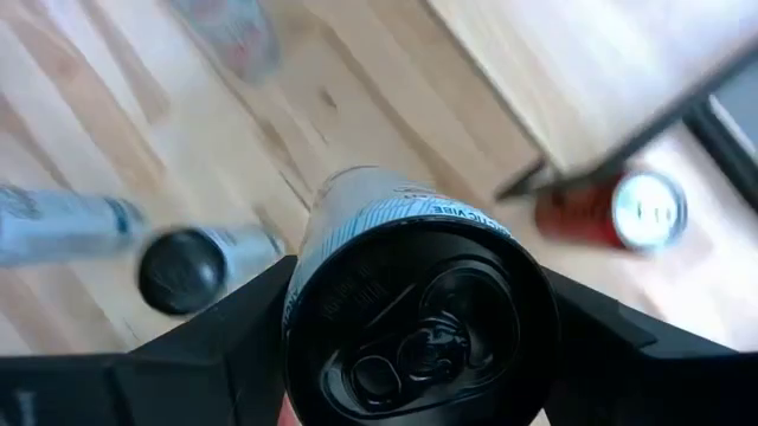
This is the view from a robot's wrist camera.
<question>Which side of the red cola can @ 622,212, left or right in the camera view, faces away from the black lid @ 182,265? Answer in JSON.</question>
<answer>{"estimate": "right"}</answer>
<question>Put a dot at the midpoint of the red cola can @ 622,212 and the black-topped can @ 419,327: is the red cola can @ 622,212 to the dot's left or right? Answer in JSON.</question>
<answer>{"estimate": "right"}</answer>
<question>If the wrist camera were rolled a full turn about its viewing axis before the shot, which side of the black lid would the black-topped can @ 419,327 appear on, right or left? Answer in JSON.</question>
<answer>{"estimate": "right"}</answer>
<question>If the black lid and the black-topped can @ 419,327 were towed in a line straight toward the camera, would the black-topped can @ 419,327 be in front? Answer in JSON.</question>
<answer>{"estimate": "yes"}</answer>
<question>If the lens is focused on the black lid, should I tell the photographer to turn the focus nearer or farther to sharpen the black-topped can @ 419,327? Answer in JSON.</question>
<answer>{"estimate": "nearer"}</answer>
